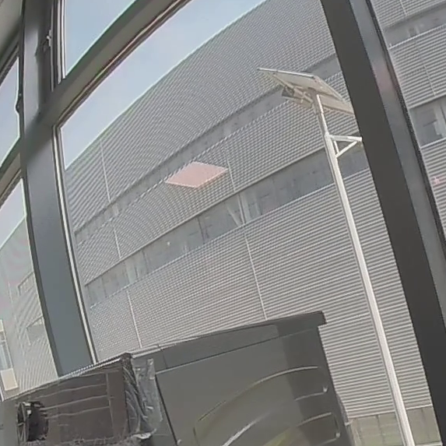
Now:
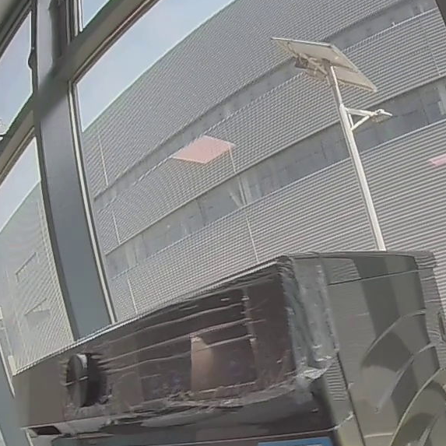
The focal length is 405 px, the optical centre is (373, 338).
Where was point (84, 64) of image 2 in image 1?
[67, 109]
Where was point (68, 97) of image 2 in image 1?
[52, 141]
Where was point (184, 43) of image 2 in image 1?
[149, 97]
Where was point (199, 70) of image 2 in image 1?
[161, 123]
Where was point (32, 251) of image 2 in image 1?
[23, 278]
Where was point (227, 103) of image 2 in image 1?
[184, 157]
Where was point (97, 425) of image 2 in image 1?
out of view
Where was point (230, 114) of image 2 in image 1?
[185, 167]
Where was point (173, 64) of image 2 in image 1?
[141, 116]
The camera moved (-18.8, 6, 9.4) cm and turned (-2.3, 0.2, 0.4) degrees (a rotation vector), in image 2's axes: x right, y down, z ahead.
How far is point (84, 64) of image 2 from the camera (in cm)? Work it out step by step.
Same point in image 1: (67, 109)
Lens distortion: too large to triangulate
Depth by eye: about 121.9 cm
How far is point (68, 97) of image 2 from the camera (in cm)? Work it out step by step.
Same point in image 1: (52, 141)
Lens distortion: too large to triangulate
Depth by eye: about 127.1 cm
